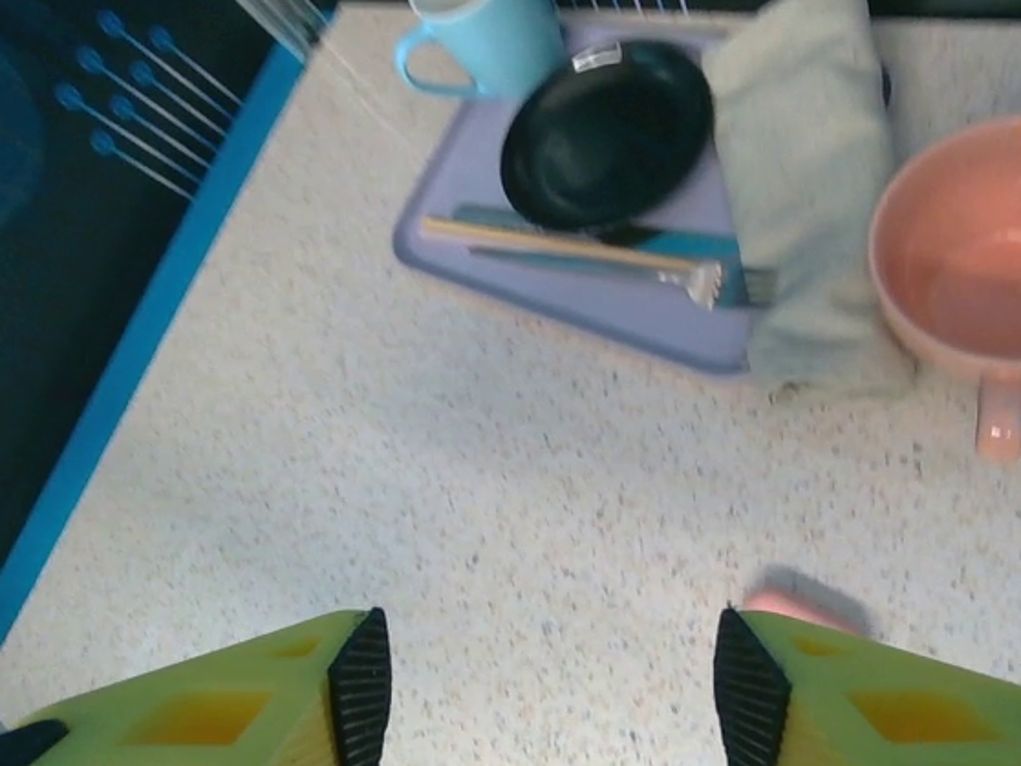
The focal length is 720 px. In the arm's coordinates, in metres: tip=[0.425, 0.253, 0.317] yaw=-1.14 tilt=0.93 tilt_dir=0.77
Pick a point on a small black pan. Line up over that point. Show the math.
Small black pan: at (612, 125)
Going straight down, the gripper lands at: (804, 665)
Offset right in the picture ≈ -0.073 m
Offset up in the picture ≈ 0.343 m
Picture right, in the arm's axes = (cos(yaw), sin(yaw)) = (cos(-1.14), sin(-1.14)) = (0.418, -0.909)
Picture up, in the arm's axes = (-sin(yaw), cos(yaw)) = (0.909, 0.418)
Move = offset right × picture right + offset up × picture up = -0.073 × (0.418, -0.909) + 0.343 × (0.909, 0.418) = (0.281, 0.210) m
Target = tip + move = (0.425, 0.253) + (0.281, 0.210) = (0.706, 0.463) m
Length of the move = √(0.281² + 0.210²) = 0.351 m
Already lined up (within 0.02 m)? 0.351 ≥ 0.02, so no
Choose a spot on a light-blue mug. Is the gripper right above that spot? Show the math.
Light-blue mug: at (474, 6)
Going straight down, the gripper lands at: (804, 665)
Offset right in the picture ≈ -0.131 m
Offset up in the picture ≈ 0.388 m
Picture right, in the arm's axes = (cos(yaw), sin(yaw)) = (cos(-1.14), sin(-1.14)) = (0.418, -0.909)
Picture up, in the arm's axes = (-sin(yaw), cos(yaw)) = (0.909, 0.418)
Move = offset right × picture right + offset up × picture up = -0.131 × (0.418, -0.909) + 0.388 × (0.909, 0.418) = (0.298, 0.281) m
Target = tip + move = (0.425, 0.253) + (0.298, 0.281) = (0.723, 0.534) m
Length of the move = √(0.298² + 0.281²) = 0.410 m
Lined up (within 0.02 m)? 0.410 ≥ 0.02, so no
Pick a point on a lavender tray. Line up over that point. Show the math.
Lavender tray: at (557, 280)
Going straight down, the gripper lands at: (804, 665)
Offset right in the picture ≈ -0.122 m
Offset up in the picture ≈ 0.241 m
Picture right, in the arm's axes = (cos(yaw), sin(yaw)) = (cos(-1.14), sin(-1.14)) = (0.418, -0.909)
Picture up, in the arm's axes = (-sin(yaw), cos(yaw)) = (0.909, 0.418)
Move = offset right × picture right + offset up × picture up = -0.122 × (0.418, -0.909) + 0.241 × (0.909, 0.418) = (0.168, 0.212) m
Target = tip + move = (0.425, 0.253) + (0.168, 0.212) = (0.593, 0.465) m
Length of the move = √(0.168² + 0.212²) = 0.270 m
Already lined up (within 0.02 m)? 0.270 ≥ 0.02, so no
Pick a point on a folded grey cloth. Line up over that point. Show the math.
Folded grey cloth: at (813, 134)
Going straight down, the gripper lands at: (804, 665)
Offset right in the picture ≈ 0.048 m
Offset up in the picture ≈ 0.277 m
Picture right, in the arm's axes = (cos(yaw), sin(yaw)) = (cos(-1.14), sin(-1.14)) = (0.418, -0.909)
Picture up, in the arm's axes = (-sin(yaw), cos(yaw)) = (0.909, 0.418)
Move = offset right × picture right + offset up × picture up = 0.048 × (0.418, -0.909) + 0.277 × (0.909, 0.418) = (0.272, 0.072) m
Target = tip + move = (0.425, 0.253) + (0.272, 0.072) = (0.697, 0.325) m
Length of the move = √(0.272² + 0.072²) = 0.281 m
Already lined up (within 0.02 m)? 0.281 ≥ 0.02, so no
